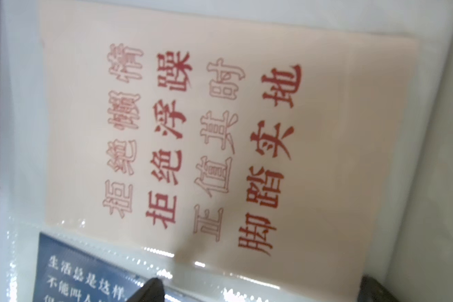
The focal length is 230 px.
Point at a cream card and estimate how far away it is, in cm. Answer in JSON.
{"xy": [223, 134], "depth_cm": 8.6}
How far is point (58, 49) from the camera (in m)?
0.09
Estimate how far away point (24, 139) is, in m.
0.10
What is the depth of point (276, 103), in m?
0.08
